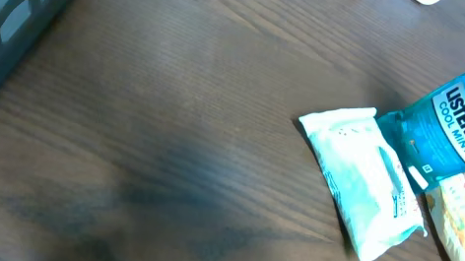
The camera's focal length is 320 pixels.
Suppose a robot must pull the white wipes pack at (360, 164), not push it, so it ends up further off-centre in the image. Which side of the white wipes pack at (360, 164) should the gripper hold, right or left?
right
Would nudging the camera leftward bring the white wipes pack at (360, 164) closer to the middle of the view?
no
